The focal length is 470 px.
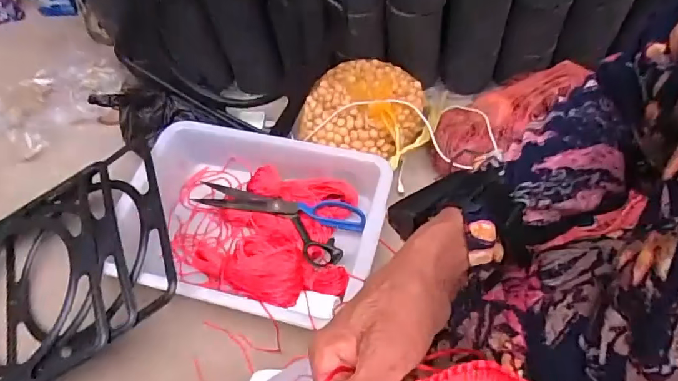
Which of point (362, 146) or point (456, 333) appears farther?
point (362, 146)

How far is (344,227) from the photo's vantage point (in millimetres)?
789

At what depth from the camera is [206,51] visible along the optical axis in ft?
3.060

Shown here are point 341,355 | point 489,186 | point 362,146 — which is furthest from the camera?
point 362,146

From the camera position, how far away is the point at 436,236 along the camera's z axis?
0.295 m

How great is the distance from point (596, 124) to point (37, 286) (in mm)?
847

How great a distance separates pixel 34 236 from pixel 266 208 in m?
0.421

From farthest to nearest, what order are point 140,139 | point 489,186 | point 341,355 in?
1. point 140,139
2. point 489,186
3. point 341,355

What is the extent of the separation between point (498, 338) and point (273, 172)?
60.2 centimetres

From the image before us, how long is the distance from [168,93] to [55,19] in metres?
0.643

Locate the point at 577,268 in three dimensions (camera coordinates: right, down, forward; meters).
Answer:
(0.157, 0.052, 0.313)

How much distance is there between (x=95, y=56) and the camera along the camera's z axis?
1.124 m

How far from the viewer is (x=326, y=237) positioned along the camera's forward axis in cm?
77.7

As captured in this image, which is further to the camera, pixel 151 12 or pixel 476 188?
pixel 151 12

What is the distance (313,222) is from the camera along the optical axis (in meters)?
0.792

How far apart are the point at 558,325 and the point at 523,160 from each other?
107 mm

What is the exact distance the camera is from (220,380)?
72.4 cm

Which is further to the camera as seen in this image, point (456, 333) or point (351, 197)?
point (351, 197)

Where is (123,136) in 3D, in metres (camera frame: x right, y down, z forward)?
(-0.400, -0.100, 0.883)

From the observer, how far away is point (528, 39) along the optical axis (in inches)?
34.23

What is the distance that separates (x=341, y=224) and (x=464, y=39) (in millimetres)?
428

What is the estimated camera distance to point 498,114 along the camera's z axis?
83.6 cm

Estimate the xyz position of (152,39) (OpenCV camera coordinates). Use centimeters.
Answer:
(-35.6, -28.8, 90.6)
